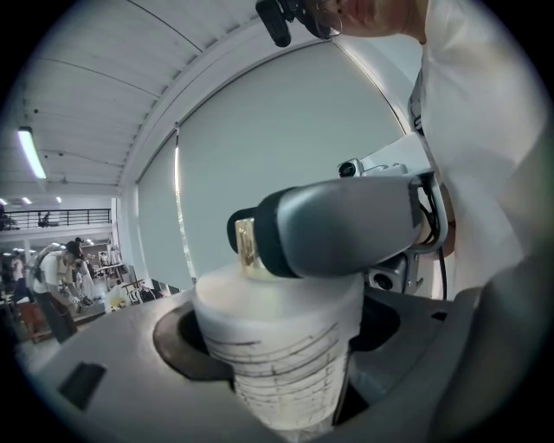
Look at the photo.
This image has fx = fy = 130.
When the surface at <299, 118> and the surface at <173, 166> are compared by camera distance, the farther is the surface at <173, 166>.
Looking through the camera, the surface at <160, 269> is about 135.7 cm away.
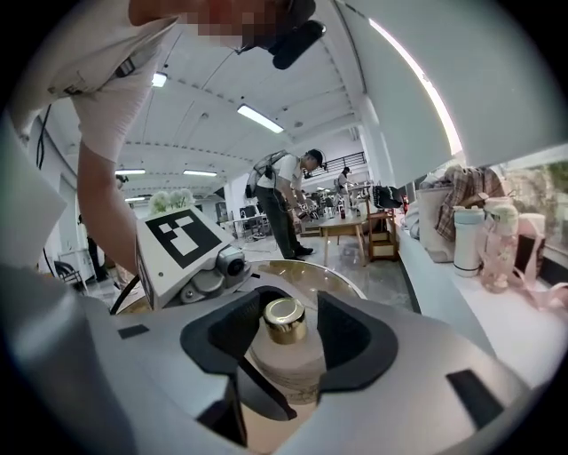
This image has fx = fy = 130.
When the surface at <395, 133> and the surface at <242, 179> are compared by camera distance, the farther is the surface at <242, 179>.
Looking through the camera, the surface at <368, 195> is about 115.4 cm away.
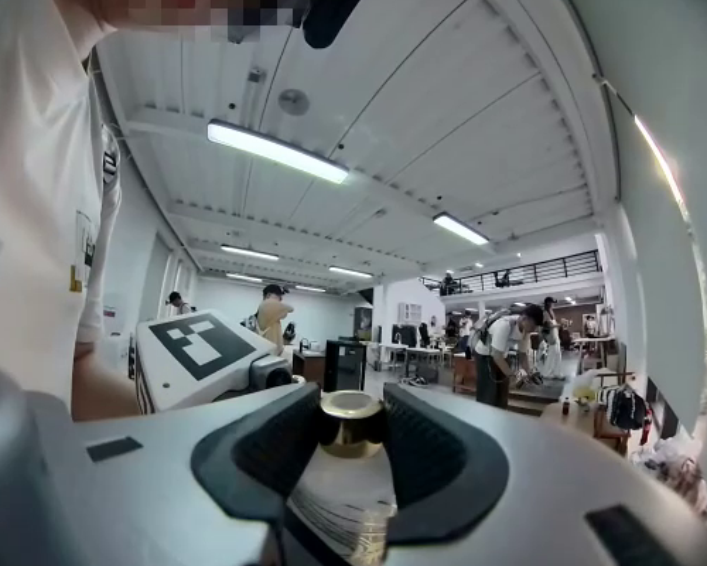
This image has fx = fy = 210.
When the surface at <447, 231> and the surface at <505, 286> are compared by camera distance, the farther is the surface at <505, 286>.
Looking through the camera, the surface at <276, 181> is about 243.7 cm away.
